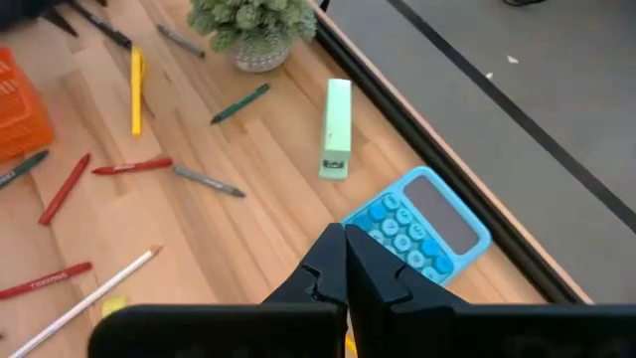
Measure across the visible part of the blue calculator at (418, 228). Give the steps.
True size ≈ 10.9 cm
Edges: (383, 191), (458, 272)
Apparent size = √((458 - 383)² + (272 - 191)²) = 110 px
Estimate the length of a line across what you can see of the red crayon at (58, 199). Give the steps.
True size ≈ 8.7 cm
Edges: (42, 224), (89, 153)
Apparent size = √((89 - 42)² + (224 - 153)²) = 85 px
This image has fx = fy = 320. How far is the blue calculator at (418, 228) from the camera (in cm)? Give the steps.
Depth = focal length × true size / apparent size = 320 × 10.9 / 110 = 31.7 cm
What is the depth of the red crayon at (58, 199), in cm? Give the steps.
Depth = focal length × true size / apparent size = 320 × 8.7 / 85 = 32.8 cm
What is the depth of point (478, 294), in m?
0.326
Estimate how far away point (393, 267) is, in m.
0.074
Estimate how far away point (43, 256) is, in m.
0.326
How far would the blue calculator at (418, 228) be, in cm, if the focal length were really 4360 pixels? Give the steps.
Depth = focal length × true size / apparent size = 4360 × 10.9 / 110 = 432.0 cm
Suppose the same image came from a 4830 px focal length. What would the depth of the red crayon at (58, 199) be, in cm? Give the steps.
Depth = focal length × true size / apparent size = 4830 × 8.7 / 85 = 494.4 cm
